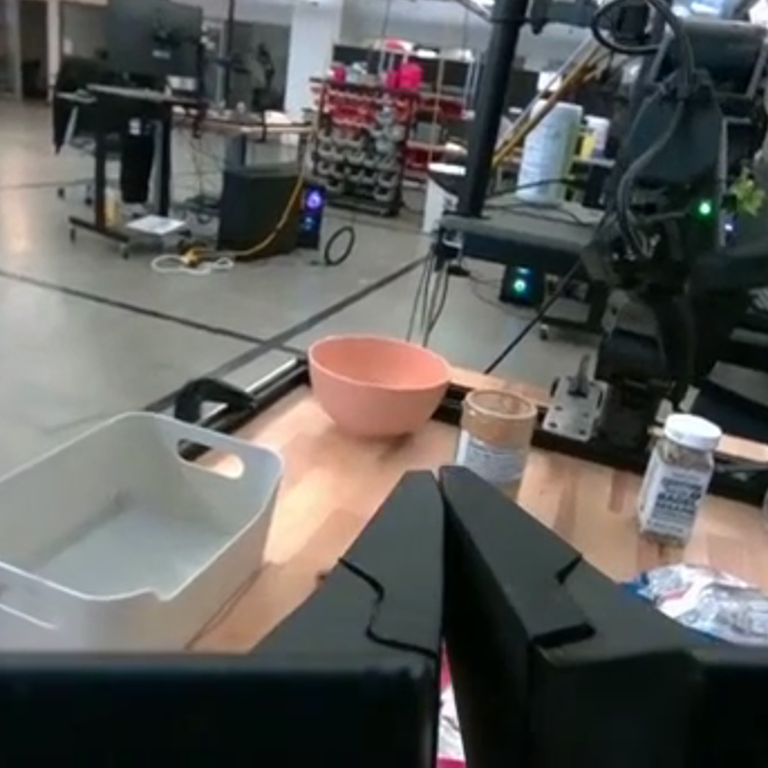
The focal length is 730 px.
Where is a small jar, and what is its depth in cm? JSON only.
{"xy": [681, 457], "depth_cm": 60.2}
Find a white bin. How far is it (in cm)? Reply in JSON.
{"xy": [99, 551], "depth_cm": 50.9}
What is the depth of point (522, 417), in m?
0.569
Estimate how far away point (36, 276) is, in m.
3.887
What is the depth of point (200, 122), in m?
4.646
